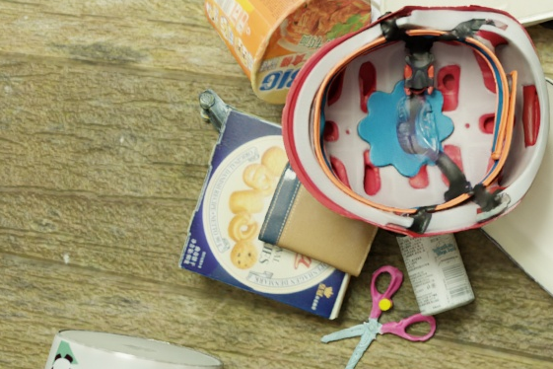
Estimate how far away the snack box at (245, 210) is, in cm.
97.7
